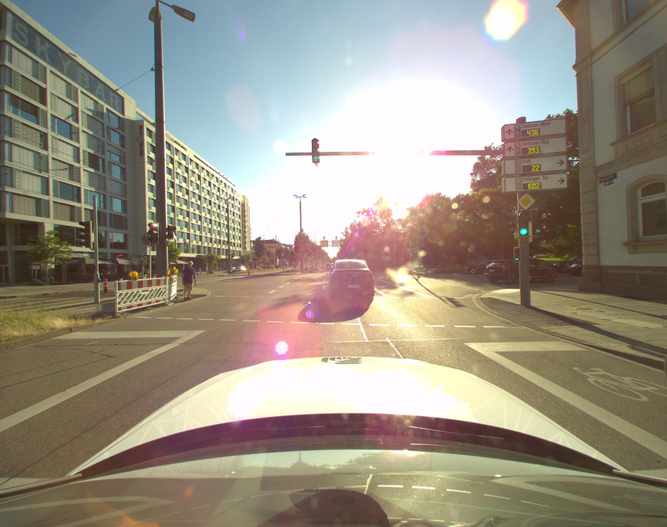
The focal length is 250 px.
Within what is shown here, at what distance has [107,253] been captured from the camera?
142 ft

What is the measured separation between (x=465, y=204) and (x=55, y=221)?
191ft

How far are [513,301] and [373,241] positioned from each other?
1674 inches

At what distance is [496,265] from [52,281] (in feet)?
161

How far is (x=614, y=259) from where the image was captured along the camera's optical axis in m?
9.29

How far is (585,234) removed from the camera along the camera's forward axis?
33.4 ft

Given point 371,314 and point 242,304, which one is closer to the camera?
point 371,314

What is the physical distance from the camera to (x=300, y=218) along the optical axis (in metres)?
40.3

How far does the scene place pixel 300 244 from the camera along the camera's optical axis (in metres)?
45.0

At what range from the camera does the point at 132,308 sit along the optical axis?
818cm

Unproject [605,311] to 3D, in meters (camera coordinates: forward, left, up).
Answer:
(6.75, -7.24, -1.32)

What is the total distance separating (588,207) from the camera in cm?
1003

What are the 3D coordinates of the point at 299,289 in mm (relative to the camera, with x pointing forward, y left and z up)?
(14732, 2296, -1629)

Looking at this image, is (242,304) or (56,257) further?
(56,257)

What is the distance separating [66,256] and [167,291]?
142 feet

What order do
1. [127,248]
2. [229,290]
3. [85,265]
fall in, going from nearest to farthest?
[229,290] < [85,265] < [127,248]

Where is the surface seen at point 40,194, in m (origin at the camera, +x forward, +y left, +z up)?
(34.03, 40.61, 9.07)

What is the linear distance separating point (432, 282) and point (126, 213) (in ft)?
187

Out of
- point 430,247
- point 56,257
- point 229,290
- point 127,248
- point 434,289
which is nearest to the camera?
point 434,289

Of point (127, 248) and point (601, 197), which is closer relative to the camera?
point (601, 197)

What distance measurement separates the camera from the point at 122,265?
153ft

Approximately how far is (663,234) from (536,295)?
12.7 ft

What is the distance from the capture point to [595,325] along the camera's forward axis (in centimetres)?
565
